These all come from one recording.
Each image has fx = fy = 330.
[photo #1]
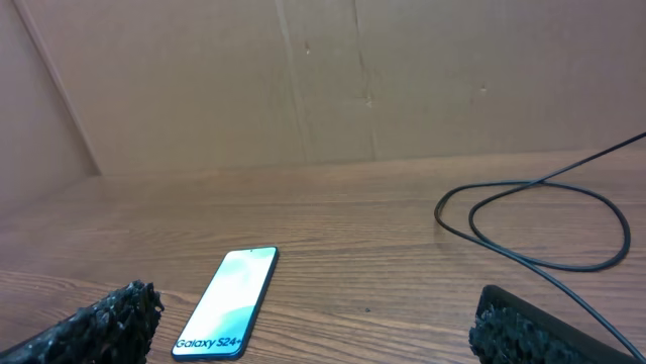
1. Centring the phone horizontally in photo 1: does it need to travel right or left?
right
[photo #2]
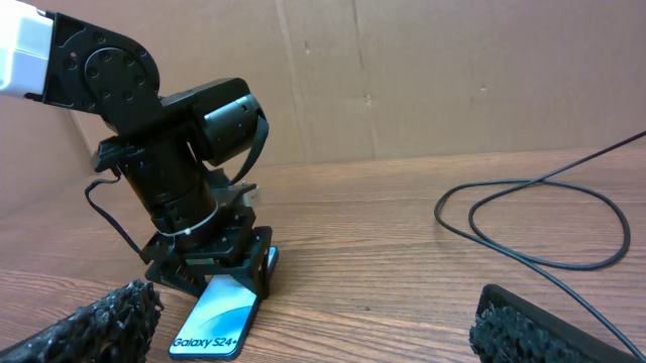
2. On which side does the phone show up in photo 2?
left
